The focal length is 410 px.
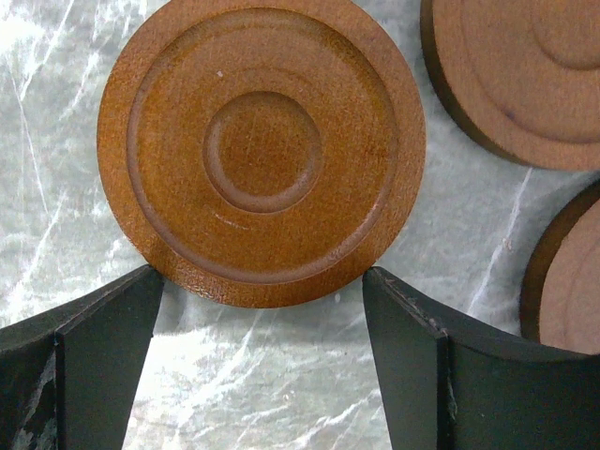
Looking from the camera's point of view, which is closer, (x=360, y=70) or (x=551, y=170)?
(x=360, y=70)

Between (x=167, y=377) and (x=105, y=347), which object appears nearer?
(x=105, y=347)

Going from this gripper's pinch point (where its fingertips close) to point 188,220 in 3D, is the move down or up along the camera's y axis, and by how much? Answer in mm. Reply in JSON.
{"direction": "up", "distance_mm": 19}

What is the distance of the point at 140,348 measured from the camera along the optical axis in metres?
0.124

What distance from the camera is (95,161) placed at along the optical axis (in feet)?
0.468

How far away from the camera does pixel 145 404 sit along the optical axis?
16.0cm

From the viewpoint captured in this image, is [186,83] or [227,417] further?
[227,417]

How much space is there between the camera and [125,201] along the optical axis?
0.134 meters

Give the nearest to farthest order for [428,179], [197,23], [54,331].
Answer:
[54,331] → [197,23] → [428,179]

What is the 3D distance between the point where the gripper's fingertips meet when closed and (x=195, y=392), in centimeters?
5.8

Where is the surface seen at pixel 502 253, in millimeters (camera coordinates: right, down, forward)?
(78, 11, 161)

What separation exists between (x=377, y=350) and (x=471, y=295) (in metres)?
0.056

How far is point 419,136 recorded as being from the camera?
13.8 cm

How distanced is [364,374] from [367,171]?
0.270ft

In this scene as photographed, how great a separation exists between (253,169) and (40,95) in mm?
80

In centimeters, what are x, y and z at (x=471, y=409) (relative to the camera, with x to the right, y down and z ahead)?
(2.8, 3.0, 6.8)

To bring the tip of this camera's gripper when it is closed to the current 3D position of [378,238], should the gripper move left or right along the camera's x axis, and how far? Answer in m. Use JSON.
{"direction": "right", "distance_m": 0.041}

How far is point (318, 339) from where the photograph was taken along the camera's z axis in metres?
0.161

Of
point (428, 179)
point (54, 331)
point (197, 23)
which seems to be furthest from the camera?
point (428, 179)

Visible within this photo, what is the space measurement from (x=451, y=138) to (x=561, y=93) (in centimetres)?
3.8

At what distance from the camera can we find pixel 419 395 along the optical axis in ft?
0.300

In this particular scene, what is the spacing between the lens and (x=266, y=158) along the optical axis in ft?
0.459

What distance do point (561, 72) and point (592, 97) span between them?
0.046 ft

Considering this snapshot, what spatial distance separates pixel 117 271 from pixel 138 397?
52 millimetres

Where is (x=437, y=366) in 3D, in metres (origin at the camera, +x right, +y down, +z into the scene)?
(0.027, 0.027, 0.080)

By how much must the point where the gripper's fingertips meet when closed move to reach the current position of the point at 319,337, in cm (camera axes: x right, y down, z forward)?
(2.2, 2.6, 1.2)

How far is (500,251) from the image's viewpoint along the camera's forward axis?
6.32 inches
